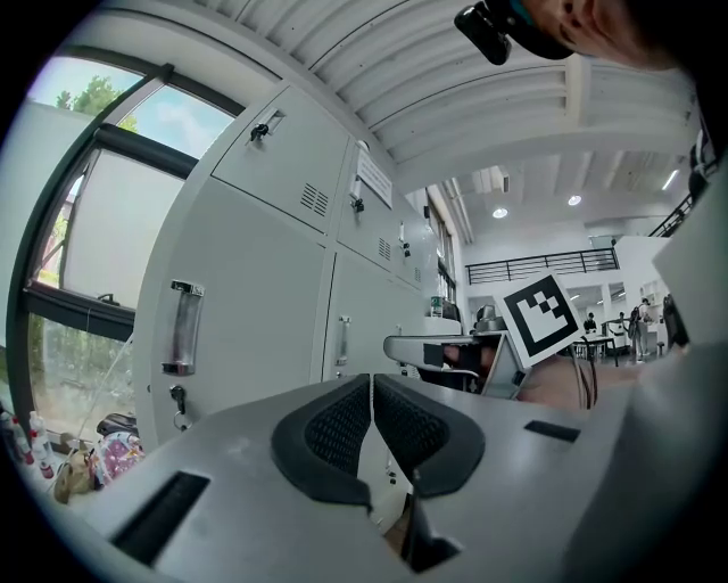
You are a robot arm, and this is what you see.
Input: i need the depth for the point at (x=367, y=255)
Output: 496 millimeters.
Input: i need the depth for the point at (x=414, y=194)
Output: 2318 millimeters.
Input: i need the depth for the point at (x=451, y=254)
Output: 5637 millimeters.
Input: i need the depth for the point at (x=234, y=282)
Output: 219 millimeters.
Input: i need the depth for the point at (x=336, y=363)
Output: 360 millimeters.
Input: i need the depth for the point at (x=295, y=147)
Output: 315 millimeters.
